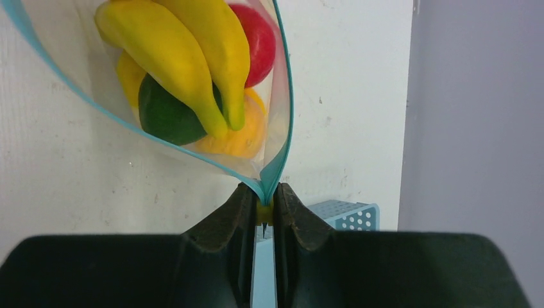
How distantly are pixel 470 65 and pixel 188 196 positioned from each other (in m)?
0.608

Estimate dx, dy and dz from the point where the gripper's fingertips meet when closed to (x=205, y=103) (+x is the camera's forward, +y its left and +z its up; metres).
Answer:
(0.023, 0.037, 0.049)

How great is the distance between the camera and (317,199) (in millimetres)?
481

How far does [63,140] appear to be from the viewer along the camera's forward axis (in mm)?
268

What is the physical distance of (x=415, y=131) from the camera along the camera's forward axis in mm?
659

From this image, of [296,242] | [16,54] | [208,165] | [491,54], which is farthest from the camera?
[491,54]

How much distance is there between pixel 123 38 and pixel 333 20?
1.346 feet

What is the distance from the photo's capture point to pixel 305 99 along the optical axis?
451mm

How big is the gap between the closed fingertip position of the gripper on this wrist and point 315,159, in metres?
0.335

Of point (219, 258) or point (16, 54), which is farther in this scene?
point (16, 54)

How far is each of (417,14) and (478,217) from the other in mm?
473

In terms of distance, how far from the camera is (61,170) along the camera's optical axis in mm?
268

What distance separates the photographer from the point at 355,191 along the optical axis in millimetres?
542

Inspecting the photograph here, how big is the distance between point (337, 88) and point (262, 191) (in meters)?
0.409

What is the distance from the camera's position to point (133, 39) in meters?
0.155

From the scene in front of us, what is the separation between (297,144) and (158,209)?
0.228m

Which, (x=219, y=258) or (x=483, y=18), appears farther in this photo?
(x=483, y=18)

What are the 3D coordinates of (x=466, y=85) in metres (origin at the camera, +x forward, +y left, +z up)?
(0.575, -0.411, 0.143)

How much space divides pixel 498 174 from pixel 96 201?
2.169ft

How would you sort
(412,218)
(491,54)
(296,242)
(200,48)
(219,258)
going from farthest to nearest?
1. (412,218)
2. (491,54)
3. (200,48)
4. (296,242)
5. (219,258)

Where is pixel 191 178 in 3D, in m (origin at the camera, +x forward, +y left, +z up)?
(0.346, 0.098, -0.030)

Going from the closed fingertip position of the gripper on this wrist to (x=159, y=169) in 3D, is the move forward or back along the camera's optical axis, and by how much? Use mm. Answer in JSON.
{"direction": "forward", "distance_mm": 174}

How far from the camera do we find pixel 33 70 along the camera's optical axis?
0.252m

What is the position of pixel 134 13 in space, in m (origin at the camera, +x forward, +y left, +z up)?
(0.152, 0.075, 0.078)

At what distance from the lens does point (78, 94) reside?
0.877ft

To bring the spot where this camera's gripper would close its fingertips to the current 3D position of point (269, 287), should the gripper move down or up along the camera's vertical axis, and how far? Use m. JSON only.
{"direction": "down", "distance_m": 0.189}

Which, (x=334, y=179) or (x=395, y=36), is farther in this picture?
(x=395, y=36)
